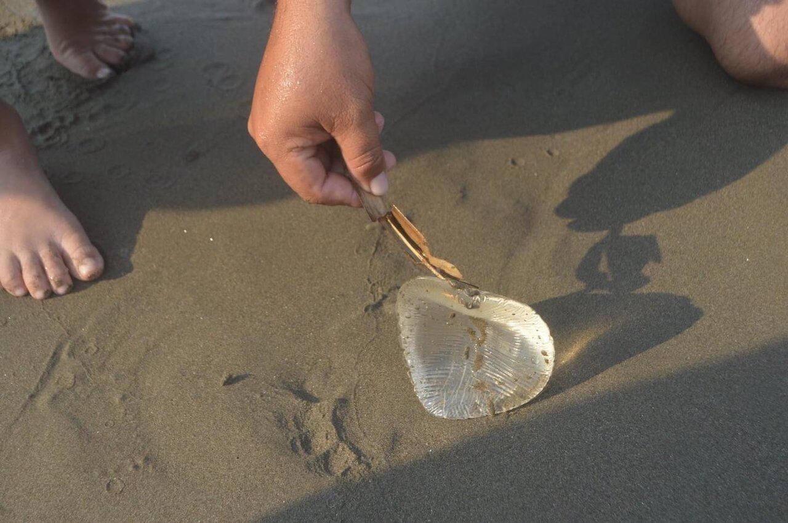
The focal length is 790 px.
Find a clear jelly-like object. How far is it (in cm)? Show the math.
Pixel: (472, 350)
Opposite edges: (398, 315), (545, 384)
Apparent size = sqrt((545 - 398)^2 + (384 - 315)^2) = 162 px
Real size: about 13.5 cm
Depth = focal length * real size / apparent size = 790 * 13.5 / 162 = 65.8 cm
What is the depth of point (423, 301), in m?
0.675
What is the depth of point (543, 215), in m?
0.752
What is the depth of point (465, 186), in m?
0.784
